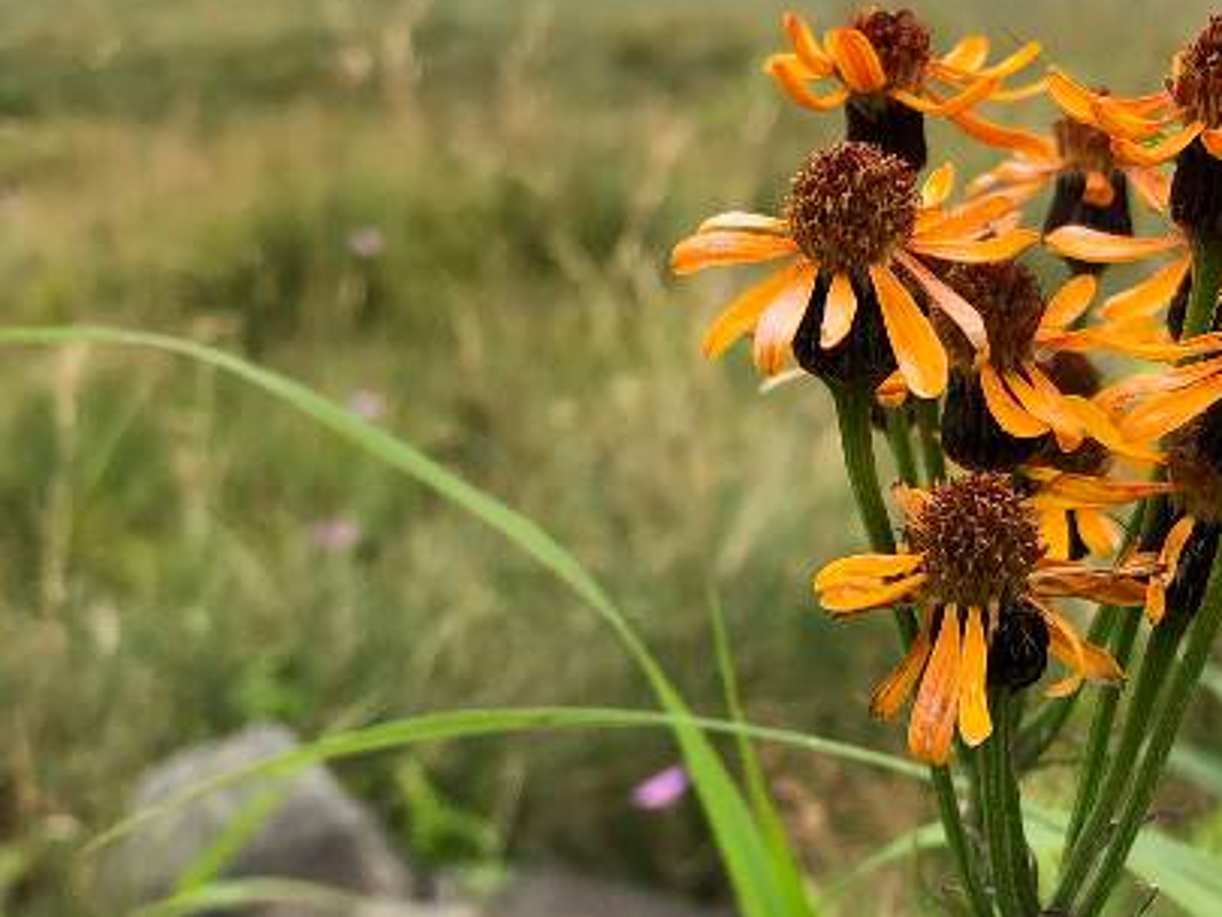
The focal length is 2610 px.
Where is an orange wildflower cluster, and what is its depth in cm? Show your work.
Position in the image: (1066, 354)
Endpoints: (976, 746), (1084, 82)
Size in the image = √((1084 − 976)² + (746 − 82)²) = 673 px
Real size ≈ 6.8 cm
Distance = focal length × real size / size in the image = 2610 × 6.8 / 673 = 26.4 cm
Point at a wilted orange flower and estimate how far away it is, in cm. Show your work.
Position in the image: (855, 263)
Endpoints: (674, 269), (1033, 242)
Size in the image = √((1033 − 674)² + (269 − 242)²) = 360 px
Real size ≈ 3.6 cm
Distance = focal length × real size / size in the image = 2610 × 3.6 / 360 = 26.1 cm
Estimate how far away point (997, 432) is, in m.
0.266
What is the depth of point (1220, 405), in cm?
25.1
